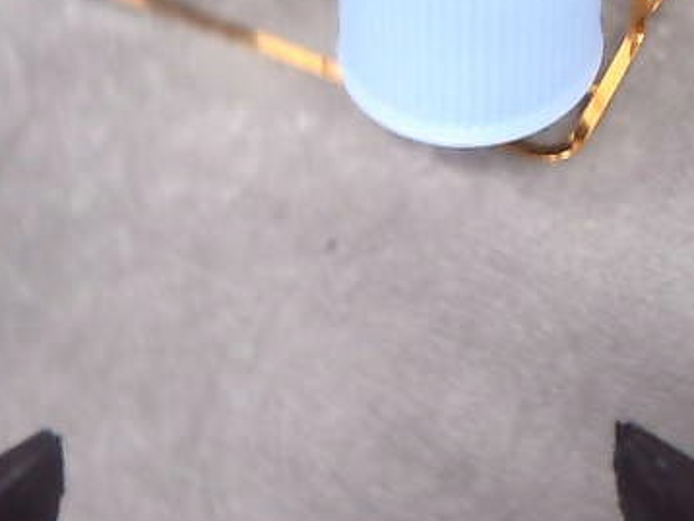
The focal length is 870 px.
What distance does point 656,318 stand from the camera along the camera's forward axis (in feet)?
0.869

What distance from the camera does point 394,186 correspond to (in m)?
0.303

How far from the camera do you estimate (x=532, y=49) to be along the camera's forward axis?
9.32 inches

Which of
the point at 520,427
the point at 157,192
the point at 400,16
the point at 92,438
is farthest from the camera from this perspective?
the point at 157,192

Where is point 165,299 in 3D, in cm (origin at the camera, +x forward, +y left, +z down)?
(29.7, 6.1, 1.3)

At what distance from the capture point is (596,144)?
0.298 metres

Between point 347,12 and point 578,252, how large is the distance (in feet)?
0.343

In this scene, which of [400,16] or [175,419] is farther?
[175,419]

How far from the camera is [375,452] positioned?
0.848ft

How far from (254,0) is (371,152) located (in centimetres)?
9.4

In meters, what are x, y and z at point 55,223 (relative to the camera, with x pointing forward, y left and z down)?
(0.320, 0.107, -0.014)

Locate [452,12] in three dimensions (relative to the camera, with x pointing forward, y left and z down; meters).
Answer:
(0.227, -0.027, -0.064)

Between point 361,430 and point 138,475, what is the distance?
70 millimetres

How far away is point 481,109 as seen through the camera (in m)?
0.247

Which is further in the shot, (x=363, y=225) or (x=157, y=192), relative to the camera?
(x=157, y=192)

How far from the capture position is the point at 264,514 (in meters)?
0.255

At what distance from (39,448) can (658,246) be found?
21.3 cm

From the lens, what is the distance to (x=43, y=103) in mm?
350

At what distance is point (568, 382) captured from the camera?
0.852 feet

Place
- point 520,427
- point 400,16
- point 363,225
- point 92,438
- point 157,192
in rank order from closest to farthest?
point 400,16 → point 520,427 → point 92,438 → point 363,225 → point 157,192

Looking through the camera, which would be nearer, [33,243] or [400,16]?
[400,16]

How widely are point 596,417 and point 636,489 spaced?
0.141 meters

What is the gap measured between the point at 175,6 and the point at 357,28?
0.469 ft
